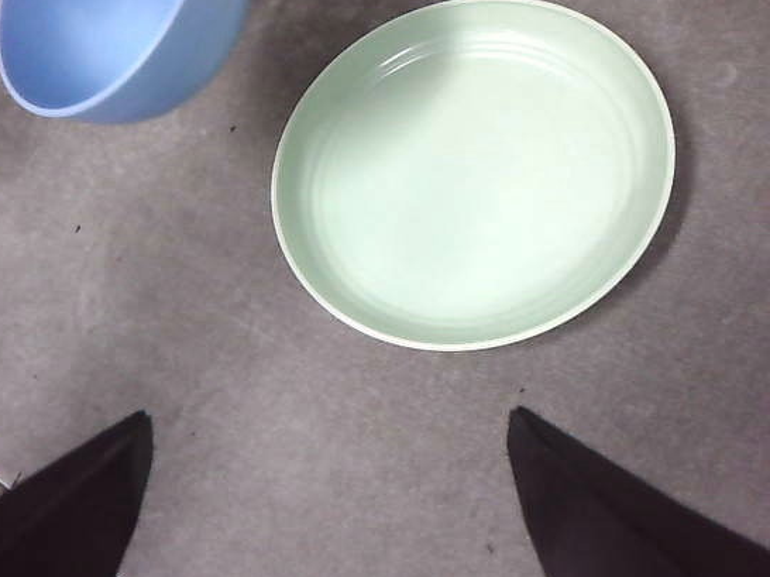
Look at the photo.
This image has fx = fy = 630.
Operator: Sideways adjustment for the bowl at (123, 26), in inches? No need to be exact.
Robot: left 4 in
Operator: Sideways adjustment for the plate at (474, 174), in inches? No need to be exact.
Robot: right 3 in
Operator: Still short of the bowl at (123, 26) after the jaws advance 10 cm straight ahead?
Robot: yep
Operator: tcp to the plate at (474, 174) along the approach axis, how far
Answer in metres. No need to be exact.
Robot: 0.23 m
